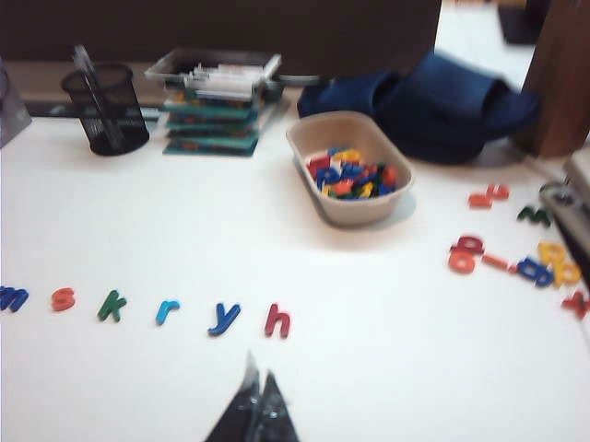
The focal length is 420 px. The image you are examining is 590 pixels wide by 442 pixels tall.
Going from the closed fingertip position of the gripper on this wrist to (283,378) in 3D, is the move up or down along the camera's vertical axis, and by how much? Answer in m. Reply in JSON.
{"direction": "down", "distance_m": 0.089}

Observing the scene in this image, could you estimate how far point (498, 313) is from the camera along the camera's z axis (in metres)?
0.367

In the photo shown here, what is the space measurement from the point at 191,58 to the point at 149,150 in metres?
0.163

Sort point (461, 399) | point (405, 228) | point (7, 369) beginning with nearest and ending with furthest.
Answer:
point (461, 399)
point (7, 369)
point (405, 228)

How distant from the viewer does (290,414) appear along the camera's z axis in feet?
1.017

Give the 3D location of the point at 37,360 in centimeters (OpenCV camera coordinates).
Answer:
(-22.2, 11.9, 35.5)

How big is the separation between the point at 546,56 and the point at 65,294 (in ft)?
1.882

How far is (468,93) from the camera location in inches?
19.19

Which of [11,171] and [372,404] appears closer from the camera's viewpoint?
[372,404]

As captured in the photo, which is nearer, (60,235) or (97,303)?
(97,303)

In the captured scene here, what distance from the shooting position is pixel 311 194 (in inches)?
19.90

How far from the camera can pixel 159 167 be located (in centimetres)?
56.6

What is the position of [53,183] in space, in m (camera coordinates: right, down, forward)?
(-0.320, -0.047, 0.547)

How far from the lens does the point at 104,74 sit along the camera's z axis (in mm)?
588

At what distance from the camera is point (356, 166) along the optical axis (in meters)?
0.529

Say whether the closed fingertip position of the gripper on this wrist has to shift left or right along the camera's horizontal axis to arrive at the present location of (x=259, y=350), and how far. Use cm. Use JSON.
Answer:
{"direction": "left", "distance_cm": 2.5}

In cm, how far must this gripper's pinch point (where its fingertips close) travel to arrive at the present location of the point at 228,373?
26.2

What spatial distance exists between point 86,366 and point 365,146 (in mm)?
391

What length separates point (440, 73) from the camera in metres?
0.500

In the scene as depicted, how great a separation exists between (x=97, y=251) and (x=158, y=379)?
0.178 m

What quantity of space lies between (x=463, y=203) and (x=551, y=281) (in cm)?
12.9

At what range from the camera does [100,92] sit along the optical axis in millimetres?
535

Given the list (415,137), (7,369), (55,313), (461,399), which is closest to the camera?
(461,399)

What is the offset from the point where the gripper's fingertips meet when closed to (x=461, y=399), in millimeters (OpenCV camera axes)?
(128, 96, 217)

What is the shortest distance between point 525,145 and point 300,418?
446 mm

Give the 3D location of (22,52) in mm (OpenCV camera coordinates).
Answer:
(-487, -294, 735)

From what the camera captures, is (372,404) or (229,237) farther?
(229,237)
